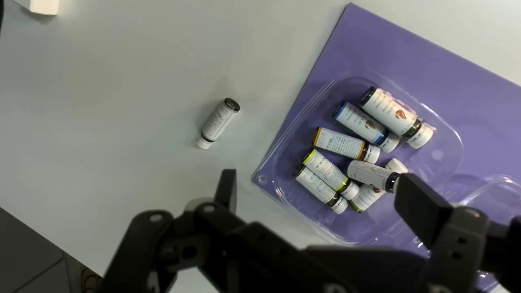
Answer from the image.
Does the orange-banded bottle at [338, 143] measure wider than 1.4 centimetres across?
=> Yes.
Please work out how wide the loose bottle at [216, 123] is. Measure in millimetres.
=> Approx. 28 millimetres.
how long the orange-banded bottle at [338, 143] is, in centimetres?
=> Approx. 7.7 centimetres.
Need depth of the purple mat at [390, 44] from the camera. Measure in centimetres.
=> Approx. 32.7 centimetres.
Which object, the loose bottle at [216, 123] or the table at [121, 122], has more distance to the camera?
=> The table.
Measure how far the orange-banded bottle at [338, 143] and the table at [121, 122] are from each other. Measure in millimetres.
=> Approx. 332 millimetres.
